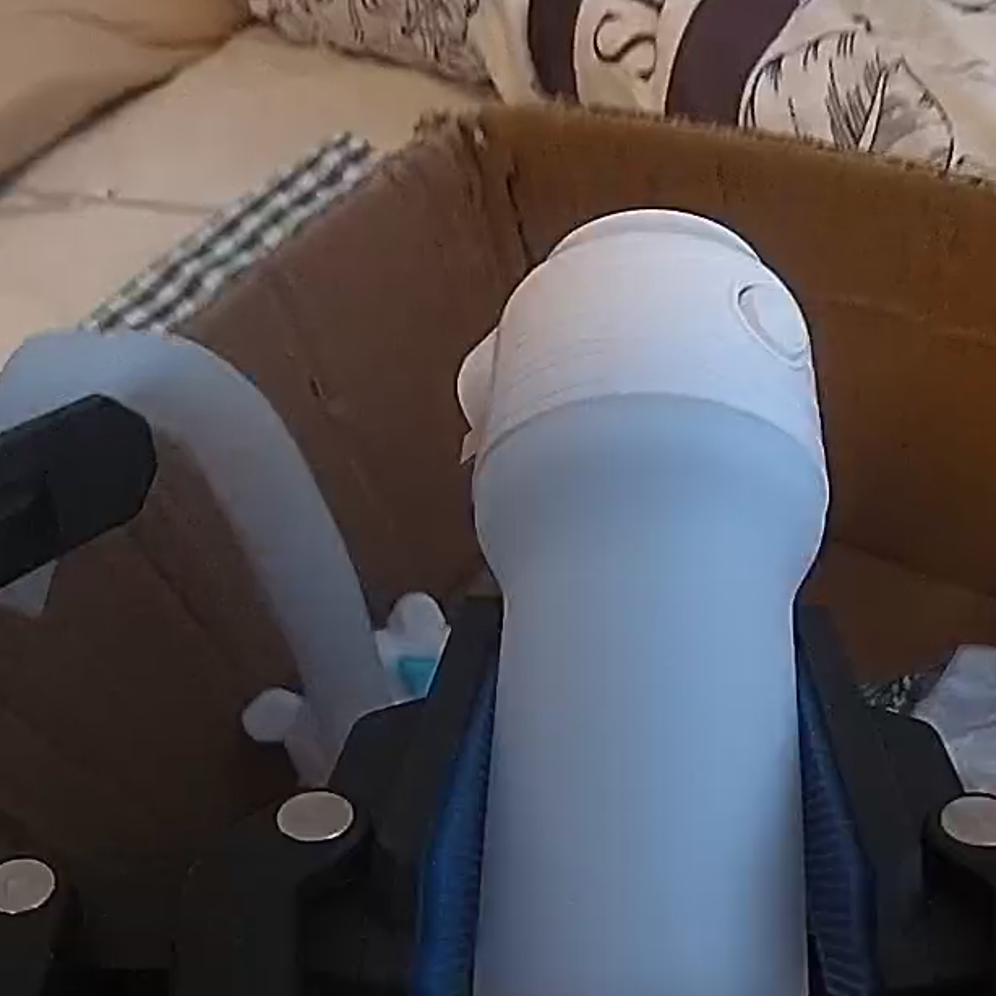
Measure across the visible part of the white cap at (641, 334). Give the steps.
Actual size: about 3.8 cm
Opposite edges: (498, 327), (809, 343)
Size in the image = sqrt((809 - 498)^2 + (343 - 327)^2) = 311 px
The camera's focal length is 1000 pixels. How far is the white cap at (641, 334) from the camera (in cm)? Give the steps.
Distance = focal length * actual size / size in the image = 1000 * 3.8 / 311 = 12.2 cm
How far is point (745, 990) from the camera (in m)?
0.073
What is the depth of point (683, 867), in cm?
7.9
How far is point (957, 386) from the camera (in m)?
0.247
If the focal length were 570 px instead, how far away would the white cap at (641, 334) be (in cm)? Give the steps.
Distance = focal length * actual size / size in the image = 570 * 3.8 / 311 = 7.0 cm
